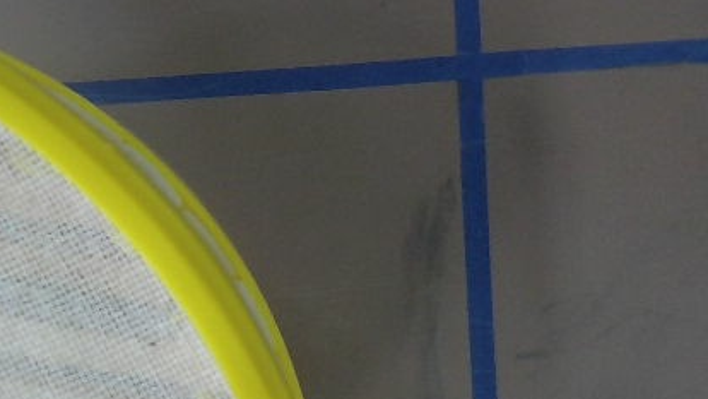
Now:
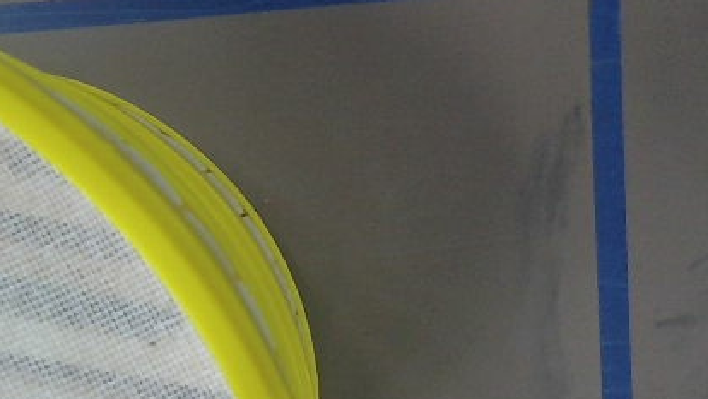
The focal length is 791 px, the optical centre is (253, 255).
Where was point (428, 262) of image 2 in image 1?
[331, 303]
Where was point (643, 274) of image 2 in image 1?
[505, 315]
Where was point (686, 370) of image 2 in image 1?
[542, 395]
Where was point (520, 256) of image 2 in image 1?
[406, 298]
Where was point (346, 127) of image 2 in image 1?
[265, 192]
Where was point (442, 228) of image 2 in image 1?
[342, 275]
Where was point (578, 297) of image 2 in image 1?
[453, 333]
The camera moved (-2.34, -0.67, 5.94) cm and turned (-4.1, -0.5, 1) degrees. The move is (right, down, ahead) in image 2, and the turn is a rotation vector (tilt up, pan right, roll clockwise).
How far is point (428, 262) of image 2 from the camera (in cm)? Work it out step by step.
Same point in image 1: (331, 303)
Lens distortion: small
Without the rotation = (331, 303) rotated by (4.1, 0.5, -1) degrees = (338, 245)
Shift in x = 338 − 428 = -90 px
Pixels from centre = 338 − 253 = 85 px
Depth = (focal length × move right − pixels from centre × move ahead) / shift = (791 × (-2.34) − 85 × 5.94) / (-90) = (-1850.94 − 504.9) / (-90) = -2355.84 / (-90) = 26.2 cm
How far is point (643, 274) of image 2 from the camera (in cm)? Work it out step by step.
Same point in image 1: (505, 315)
Lens distortion: small
Without the rotation = (505, 315) rotated by (4.1, 0.5, -1) degrees = (512, 254)
Shift in x = 512 − 643 = -131 px
Pixels from centre = 512 − 253 = 259 px
Depth = (focal length × move right − pixels from centre × move ahead) / shift = (791 × (-2.34) − 259 × 5.94) / (-131) = (-1850.94 − 1538.46) / (-131) = -3389.4 / (-131) = 25.9 cm
